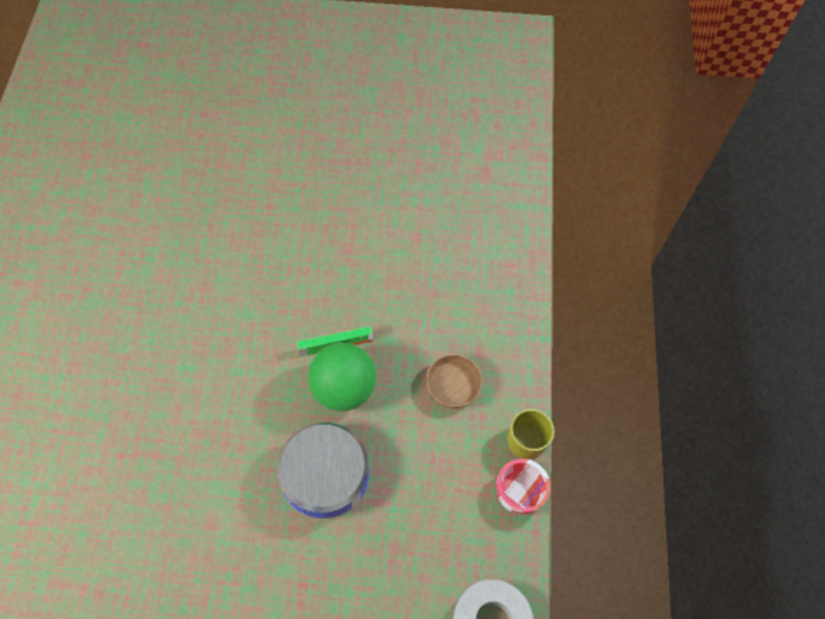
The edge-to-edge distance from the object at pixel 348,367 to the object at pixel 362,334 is 13 millimeters.
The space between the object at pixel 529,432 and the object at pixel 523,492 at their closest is 6 millimeters.
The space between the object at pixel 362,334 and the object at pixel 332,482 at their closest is 83 millimeters.
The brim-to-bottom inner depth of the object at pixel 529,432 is 34 millimeters.
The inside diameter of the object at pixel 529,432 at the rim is 38 millimeters.
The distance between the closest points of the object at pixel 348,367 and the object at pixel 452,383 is 51 millimeters.
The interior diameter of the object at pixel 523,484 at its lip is 42 millimeters.
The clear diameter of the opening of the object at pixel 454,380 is 53 millimeters.
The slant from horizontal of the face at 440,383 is 0°.
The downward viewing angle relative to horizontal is 64°.
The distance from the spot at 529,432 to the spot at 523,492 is 59 millimeters.
